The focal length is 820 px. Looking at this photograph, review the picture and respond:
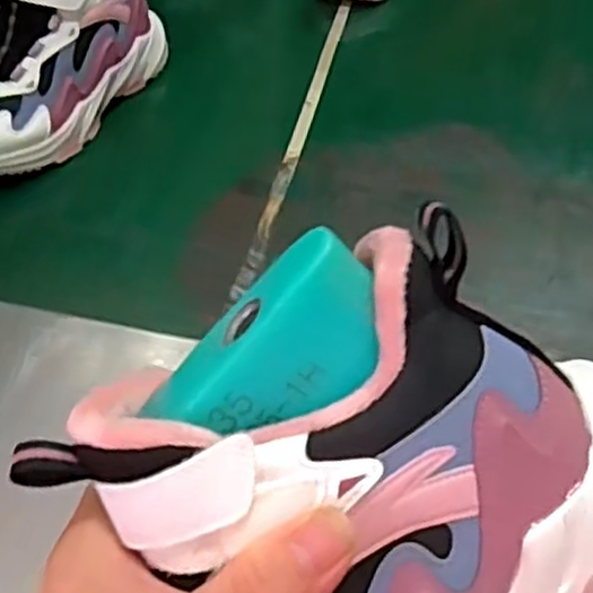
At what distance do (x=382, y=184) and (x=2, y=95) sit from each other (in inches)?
11.68

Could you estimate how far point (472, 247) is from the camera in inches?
22.38

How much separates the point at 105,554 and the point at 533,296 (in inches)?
14.57

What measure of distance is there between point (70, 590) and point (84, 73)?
491 mm

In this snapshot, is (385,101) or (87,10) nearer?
(87,10)

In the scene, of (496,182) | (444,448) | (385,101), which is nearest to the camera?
(444,448)

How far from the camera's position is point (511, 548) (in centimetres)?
24.0

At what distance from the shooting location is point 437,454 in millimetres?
234

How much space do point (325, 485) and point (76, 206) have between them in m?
0.492

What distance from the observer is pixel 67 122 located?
64.1 centimetres

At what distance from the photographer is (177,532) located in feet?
0.764

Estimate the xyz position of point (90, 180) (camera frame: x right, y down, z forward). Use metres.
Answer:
(-0.172, -0.097, 0.678)

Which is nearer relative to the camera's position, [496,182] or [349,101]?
[496,182]

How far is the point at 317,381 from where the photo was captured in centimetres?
23.7

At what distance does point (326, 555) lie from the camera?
0.224m

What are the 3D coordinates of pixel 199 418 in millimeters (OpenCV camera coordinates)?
(-27, 34, 232)

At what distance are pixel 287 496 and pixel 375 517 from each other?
0.99 inches

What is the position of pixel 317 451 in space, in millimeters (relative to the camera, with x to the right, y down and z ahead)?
(6, 43, 231)

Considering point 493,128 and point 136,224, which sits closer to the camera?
point 493,128

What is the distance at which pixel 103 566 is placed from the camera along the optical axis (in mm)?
245

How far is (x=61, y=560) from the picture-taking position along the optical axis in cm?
25.1

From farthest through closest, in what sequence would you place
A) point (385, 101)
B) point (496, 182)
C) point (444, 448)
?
point (385, 101)
point (496, 182)
point (444, 448)

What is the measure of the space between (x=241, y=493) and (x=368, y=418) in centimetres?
4.0
